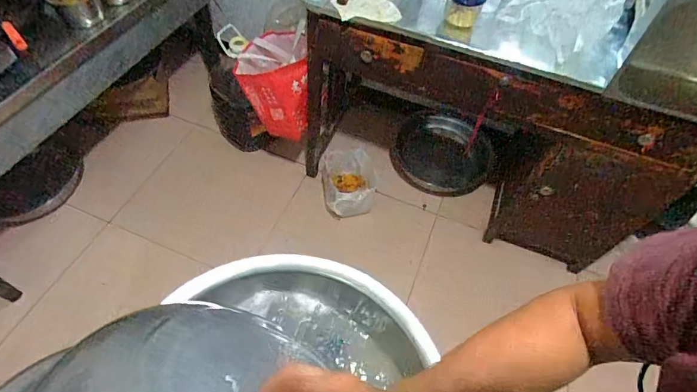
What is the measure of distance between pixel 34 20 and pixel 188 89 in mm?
592

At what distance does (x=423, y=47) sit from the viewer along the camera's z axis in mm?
1109

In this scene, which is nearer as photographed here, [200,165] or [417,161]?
[417,161]

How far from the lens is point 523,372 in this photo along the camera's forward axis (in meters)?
0.394

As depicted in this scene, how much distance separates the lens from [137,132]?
185.6 centimetres

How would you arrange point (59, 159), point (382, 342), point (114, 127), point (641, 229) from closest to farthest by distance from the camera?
1. point (382, 342)
2. point (641, 229)
3. point (59, 159)
4. point (114, 127)

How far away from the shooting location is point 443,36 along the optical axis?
41.84 inches

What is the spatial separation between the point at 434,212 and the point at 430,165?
0.635ft

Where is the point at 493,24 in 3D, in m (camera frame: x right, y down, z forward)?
(0.379, -0.450, 1.073)

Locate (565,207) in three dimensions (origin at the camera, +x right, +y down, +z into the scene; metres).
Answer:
(0.723, 0.037, 1.359)

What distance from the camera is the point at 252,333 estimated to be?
478 mm

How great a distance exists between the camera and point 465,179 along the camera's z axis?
5.408ft

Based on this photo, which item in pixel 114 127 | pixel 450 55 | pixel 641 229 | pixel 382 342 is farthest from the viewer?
pixel 114 127

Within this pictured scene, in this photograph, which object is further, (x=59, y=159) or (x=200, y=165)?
(x=200, y=165)

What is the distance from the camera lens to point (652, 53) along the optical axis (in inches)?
37.29

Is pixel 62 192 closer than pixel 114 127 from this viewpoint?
Yes

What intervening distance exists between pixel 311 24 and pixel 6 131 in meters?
1.099

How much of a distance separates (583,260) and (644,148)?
560 mm

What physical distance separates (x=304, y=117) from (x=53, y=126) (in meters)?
0.896

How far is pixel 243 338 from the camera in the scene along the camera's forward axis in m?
0.460

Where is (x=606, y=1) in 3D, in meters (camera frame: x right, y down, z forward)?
(0.660, -0.497, 1.048)

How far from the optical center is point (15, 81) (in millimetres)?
1354

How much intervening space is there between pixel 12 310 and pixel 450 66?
1.677 meters
